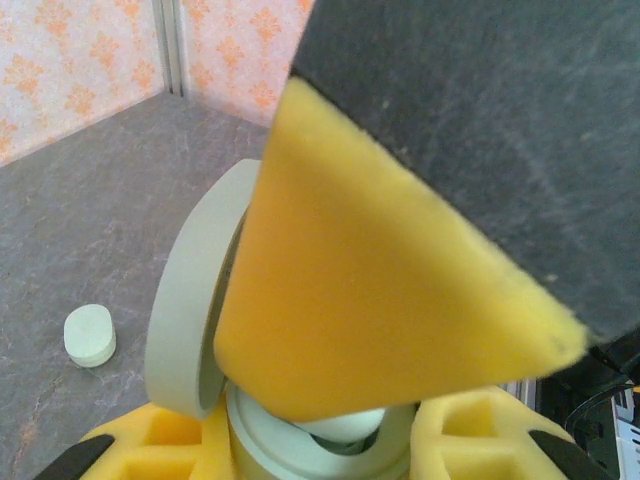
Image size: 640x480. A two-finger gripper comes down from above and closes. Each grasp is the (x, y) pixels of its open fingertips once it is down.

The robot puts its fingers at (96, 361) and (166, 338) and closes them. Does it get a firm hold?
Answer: No

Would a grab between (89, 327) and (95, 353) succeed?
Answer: No

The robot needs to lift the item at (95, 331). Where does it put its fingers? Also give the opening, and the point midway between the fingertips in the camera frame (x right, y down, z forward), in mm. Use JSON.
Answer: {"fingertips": [[56, 351], [128, 329]], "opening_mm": 63, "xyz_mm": [-213, 96, 376]}

